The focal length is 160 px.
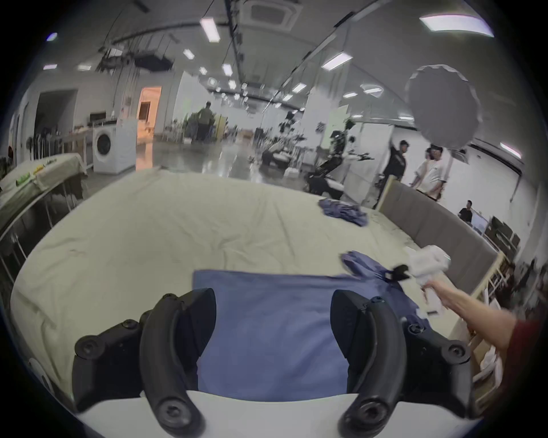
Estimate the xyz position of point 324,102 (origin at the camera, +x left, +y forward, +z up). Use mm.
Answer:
(-1929, 4978, 4509)

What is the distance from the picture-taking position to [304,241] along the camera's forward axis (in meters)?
0.57

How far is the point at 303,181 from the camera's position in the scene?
348.4cm

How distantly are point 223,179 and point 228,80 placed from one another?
25.132 feet

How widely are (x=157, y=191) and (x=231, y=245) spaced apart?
0.47 metres

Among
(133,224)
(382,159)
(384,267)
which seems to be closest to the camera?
(133,224)

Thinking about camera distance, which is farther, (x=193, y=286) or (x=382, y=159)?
(x=382, y=159)

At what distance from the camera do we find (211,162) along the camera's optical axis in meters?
3.16

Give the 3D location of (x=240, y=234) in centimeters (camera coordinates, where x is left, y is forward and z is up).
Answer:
(10.6, 50.5, -4.6)

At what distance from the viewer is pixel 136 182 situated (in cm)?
60.9

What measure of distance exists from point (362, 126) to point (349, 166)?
1.03 m

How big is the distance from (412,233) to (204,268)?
1.37 m

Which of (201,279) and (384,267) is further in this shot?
(384,267)

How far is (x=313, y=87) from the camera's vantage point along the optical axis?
4720 mm

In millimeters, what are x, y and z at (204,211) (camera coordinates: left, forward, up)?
(257, 564, 30)

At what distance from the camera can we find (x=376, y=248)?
2.206 feet

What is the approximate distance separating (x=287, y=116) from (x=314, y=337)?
4423mm

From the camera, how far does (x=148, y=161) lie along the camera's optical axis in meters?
2.35

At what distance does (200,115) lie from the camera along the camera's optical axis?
15.995 feet

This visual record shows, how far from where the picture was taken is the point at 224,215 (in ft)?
1.90

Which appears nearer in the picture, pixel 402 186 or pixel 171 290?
pixel 171 290

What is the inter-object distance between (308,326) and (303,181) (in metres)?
3.49

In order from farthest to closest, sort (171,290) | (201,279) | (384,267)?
(384,267) → (201,279) → (171,290)
